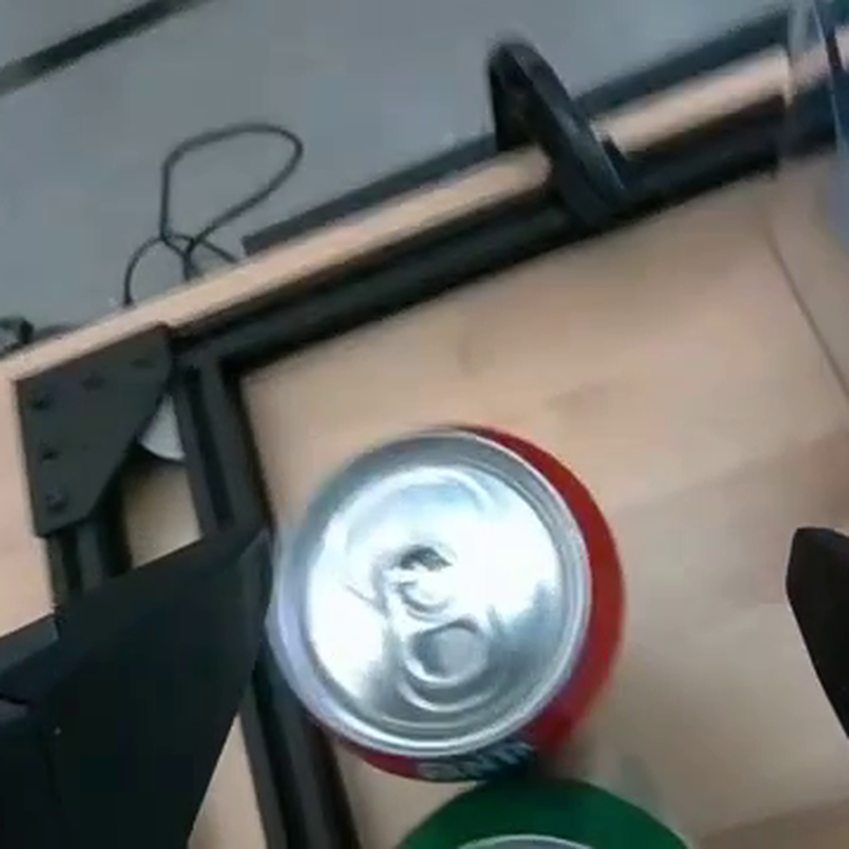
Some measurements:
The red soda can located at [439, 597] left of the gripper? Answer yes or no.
Yes
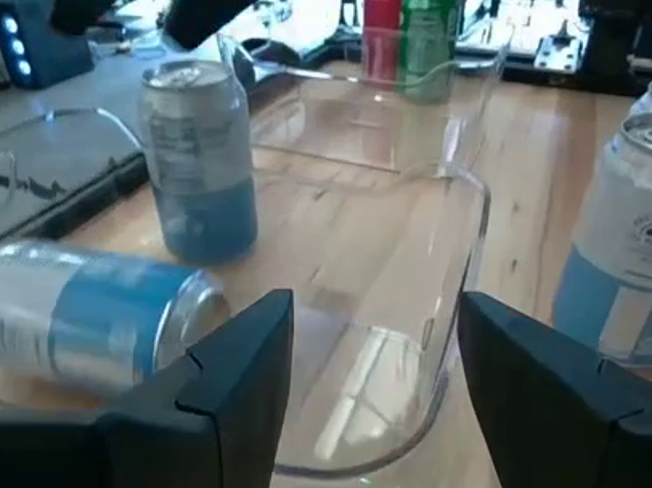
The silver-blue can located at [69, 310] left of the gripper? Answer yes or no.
Yes
